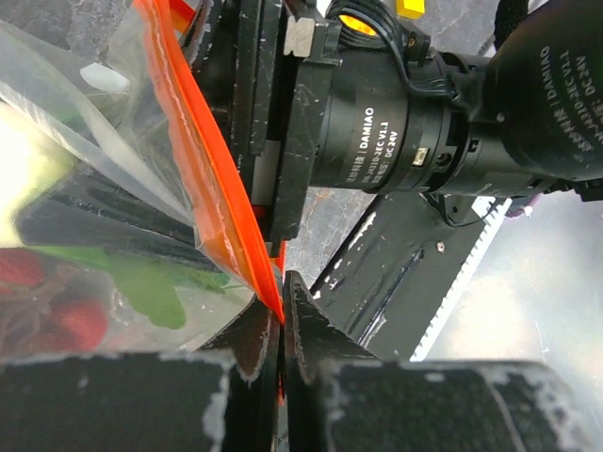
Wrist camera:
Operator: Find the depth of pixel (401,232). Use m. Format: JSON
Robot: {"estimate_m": 0.39}
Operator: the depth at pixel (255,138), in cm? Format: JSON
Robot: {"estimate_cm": 12}
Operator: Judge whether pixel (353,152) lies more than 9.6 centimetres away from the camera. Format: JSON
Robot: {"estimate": true}
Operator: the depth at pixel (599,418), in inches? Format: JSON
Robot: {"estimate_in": 19}
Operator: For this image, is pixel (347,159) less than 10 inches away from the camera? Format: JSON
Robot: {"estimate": true}
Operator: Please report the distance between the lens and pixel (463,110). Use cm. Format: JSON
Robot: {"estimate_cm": 14}
